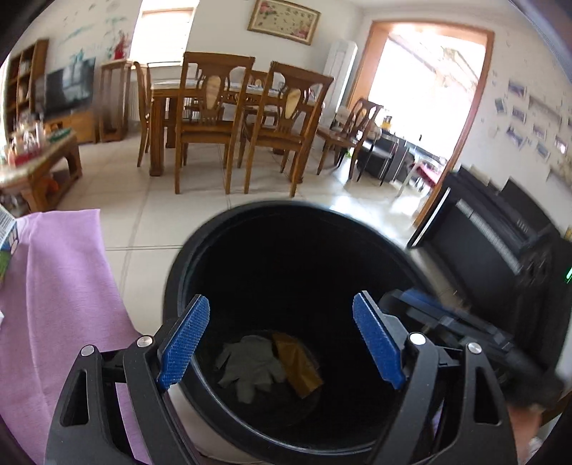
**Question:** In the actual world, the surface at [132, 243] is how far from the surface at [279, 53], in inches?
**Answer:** Around 124.0 in, point to point.

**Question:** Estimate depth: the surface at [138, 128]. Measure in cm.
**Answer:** 238.4 cm, roughly.

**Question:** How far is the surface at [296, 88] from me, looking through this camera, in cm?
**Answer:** About 121.4 cm.

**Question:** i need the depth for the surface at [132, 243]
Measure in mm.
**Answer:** Estimated at 1058 mm.

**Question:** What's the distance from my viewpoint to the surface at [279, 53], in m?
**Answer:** 2.380 m or so.

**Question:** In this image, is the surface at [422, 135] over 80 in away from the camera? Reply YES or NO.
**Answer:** YES

